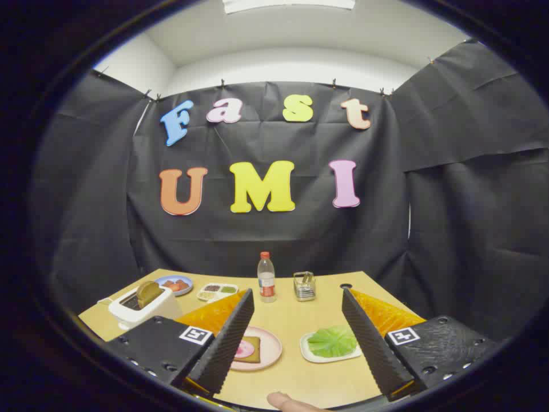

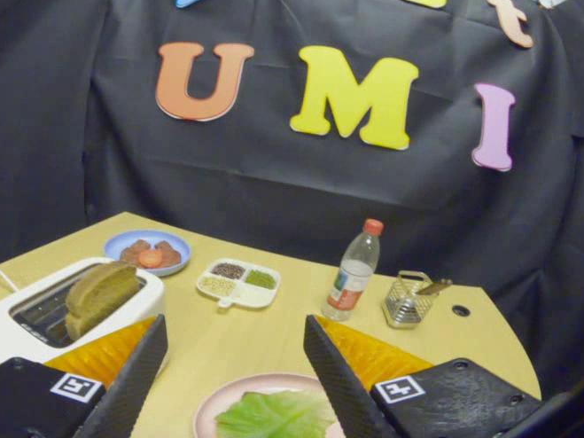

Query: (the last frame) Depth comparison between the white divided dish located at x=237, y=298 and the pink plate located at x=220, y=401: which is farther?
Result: the white divided dish
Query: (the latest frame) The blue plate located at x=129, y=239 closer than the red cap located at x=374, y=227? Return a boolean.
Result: false
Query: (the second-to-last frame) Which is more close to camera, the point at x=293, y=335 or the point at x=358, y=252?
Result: the point at x=293, y=335
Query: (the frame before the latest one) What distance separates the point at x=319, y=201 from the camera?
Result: 99.6 cm
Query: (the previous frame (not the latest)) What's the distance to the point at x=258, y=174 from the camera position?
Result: 101.6 cm
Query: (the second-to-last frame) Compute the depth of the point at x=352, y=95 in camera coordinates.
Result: 103.4 cm
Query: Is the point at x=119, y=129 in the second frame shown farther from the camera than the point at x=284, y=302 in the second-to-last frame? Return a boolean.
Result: true
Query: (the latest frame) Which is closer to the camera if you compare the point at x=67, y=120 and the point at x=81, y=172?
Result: the point at x=67, y=120
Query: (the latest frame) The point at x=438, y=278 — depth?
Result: 88.6 cm
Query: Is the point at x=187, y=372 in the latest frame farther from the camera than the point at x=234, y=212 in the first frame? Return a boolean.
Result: false
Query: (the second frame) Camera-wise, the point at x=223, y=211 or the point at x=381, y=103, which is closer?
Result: the point at x=381, y=103
